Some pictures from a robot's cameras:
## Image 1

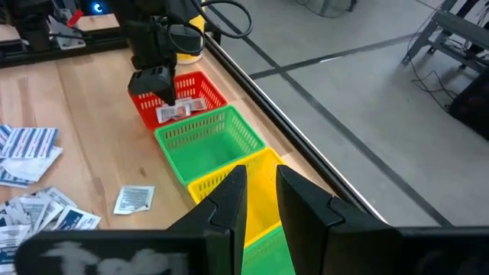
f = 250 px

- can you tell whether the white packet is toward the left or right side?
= left
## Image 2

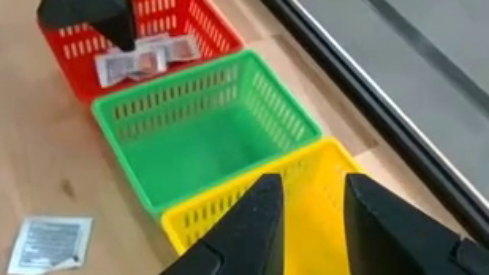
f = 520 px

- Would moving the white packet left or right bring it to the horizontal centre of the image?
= right
